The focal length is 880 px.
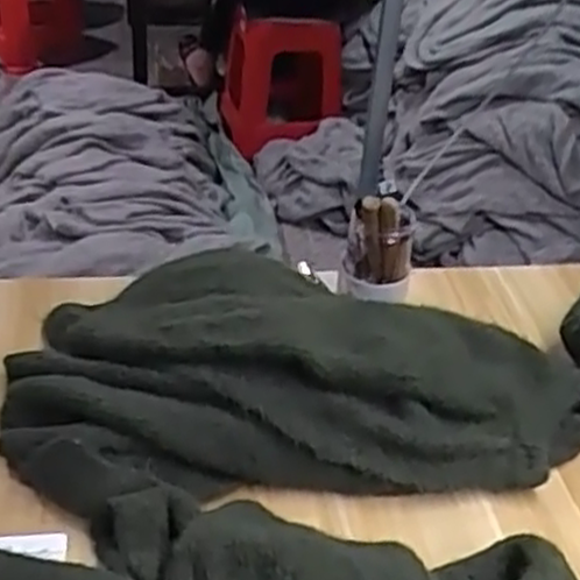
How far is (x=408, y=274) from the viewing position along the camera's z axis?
1.01 m

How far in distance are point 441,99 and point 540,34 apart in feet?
0.94

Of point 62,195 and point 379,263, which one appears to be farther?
point 62,195

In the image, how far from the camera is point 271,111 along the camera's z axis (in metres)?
2.67

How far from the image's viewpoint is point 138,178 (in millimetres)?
2156

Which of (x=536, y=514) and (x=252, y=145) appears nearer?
(x=536, y=514)

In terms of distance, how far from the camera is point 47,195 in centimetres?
207.9

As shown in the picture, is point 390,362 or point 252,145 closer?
point 390,362

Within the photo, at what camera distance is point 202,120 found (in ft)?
8.91

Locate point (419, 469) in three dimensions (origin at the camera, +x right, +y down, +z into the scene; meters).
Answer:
(0.114, 0.158, 0.777)

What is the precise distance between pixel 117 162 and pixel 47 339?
53.15 inches

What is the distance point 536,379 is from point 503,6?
66.73 inches

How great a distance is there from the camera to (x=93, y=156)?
2.21 meters

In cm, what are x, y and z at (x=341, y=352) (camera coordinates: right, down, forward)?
(4.7, 5.7, 80.6)

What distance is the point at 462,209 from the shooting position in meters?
2.11

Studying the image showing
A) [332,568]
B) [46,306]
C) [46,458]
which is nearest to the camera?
[332,568]

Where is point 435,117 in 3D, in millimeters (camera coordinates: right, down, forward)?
(366, -436, 2230)

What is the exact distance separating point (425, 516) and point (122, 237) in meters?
1.38

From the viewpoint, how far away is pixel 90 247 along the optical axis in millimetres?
1969

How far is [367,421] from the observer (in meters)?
0.78

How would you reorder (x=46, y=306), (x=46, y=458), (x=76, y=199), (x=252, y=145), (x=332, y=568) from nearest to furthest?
1. (x=332, y=568)
2. (x=46, y=458)
3. (x=46, y=306)
4. (x=76, y=199)
5. (x=252, y=145)

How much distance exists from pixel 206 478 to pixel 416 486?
184 mm

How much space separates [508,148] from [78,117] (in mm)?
1072
